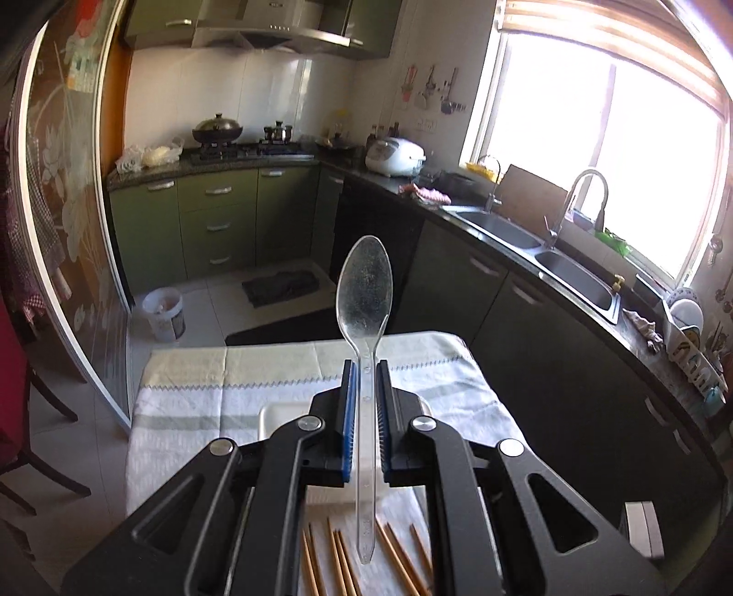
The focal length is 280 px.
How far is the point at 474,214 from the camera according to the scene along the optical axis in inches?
46.23

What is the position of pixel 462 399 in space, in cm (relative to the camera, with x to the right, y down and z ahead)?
(16.9, 16.9, 44.3)

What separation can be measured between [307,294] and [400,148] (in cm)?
105.4

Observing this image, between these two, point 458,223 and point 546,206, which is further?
point 546,206

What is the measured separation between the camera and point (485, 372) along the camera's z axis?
993mm

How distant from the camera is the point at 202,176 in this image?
1222 millimetres

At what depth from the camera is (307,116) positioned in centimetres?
182.0

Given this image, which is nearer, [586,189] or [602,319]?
[602,319]

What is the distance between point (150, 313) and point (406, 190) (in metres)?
1.342

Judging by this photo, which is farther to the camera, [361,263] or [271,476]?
[361,263]

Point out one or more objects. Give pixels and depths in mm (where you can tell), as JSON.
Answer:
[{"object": "clear plastic spoon", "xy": [366, 293]}, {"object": "lidded wok", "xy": [216, 129], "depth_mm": 1221}, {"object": "double steel sink", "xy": [541, 256]}, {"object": "white rice cooker", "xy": [395, 155], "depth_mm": 1355}]

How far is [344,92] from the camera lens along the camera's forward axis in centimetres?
184.4

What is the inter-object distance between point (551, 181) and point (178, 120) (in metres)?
2.234

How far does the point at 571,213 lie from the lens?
1028 mm

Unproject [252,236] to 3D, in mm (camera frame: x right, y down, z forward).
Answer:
(-697, -397, 1633)

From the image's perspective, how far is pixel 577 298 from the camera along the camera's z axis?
2.242 ft

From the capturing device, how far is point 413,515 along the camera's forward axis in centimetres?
27.4

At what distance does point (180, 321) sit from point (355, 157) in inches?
58.29
